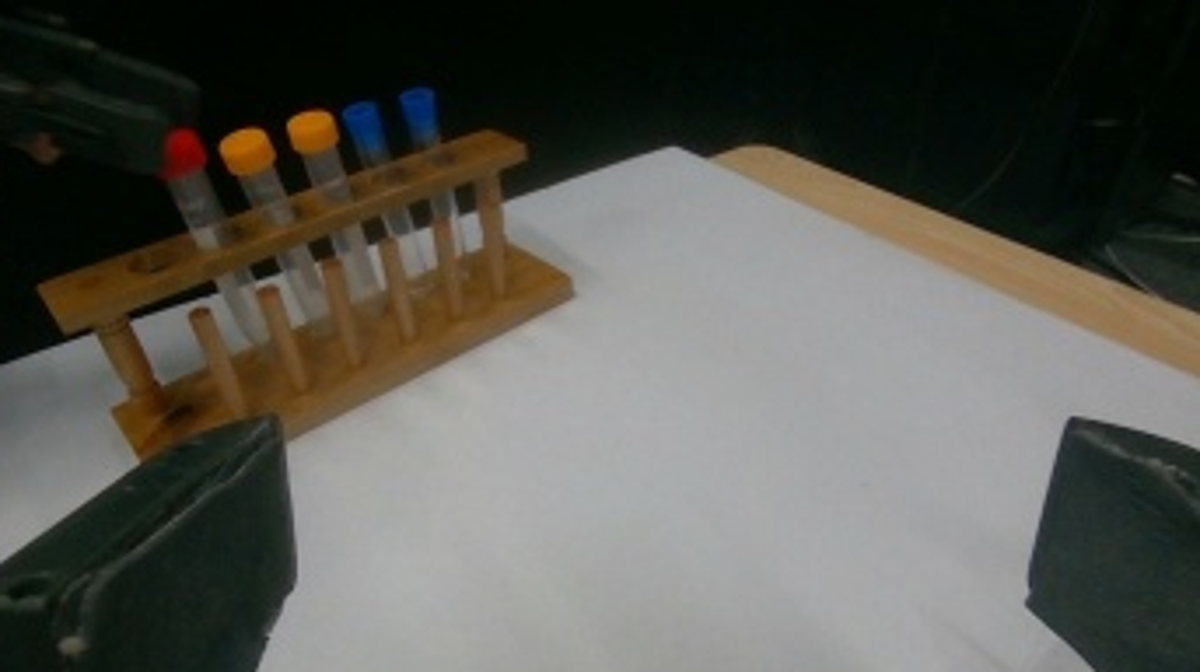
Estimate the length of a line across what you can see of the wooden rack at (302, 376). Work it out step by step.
Real size ~ 20.0 cm
Opposite edges: (121, 375), (504, 241)
Size in pixels = sqrt((504 - 121)**2 + (375 - 241)**2) = 406 px
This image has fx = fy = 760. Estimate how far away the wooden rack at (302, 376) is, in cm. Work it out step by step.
Distance from the camera = focal length * real size / size in pixels = 760 * 20.0 / 406 = 37.4 cm
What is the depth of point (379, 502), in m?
0.331
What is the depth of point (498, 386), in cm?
39.1
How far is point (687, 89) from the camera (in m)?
1.438
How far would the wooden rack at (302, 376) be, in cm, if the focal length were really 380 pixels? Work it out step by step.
Distance from the camera = focal length * real size / size in pixels = 380 * 20.0 / 406 = 18.7 cm
